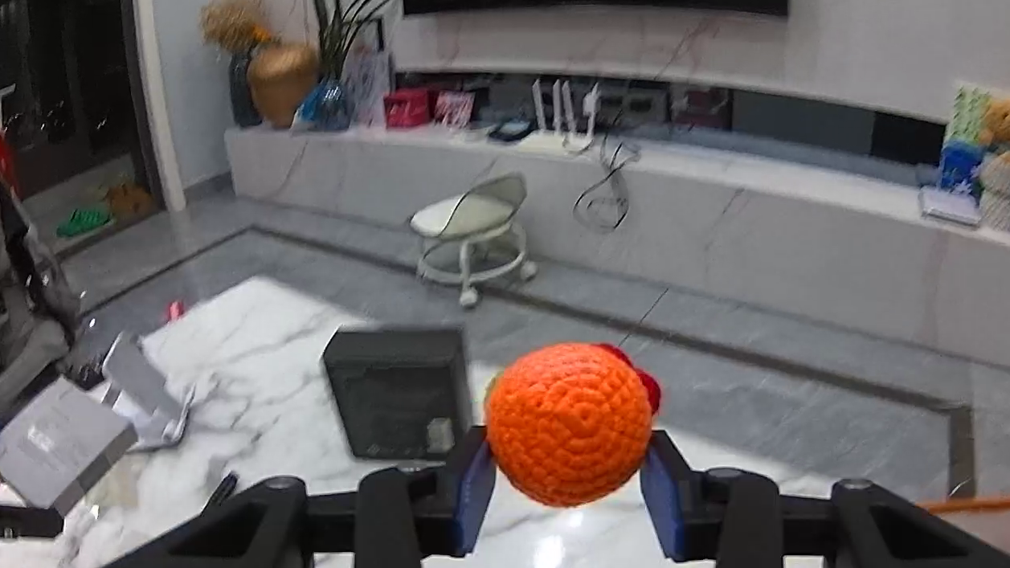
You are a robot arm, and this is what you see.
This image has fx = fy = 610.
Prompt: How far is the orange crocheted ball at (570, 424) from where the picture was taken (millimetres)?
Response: It's 118 millimetres away.

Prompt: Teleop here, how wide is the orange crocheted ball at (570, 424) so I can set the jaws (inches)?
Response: About 1.4 inches.

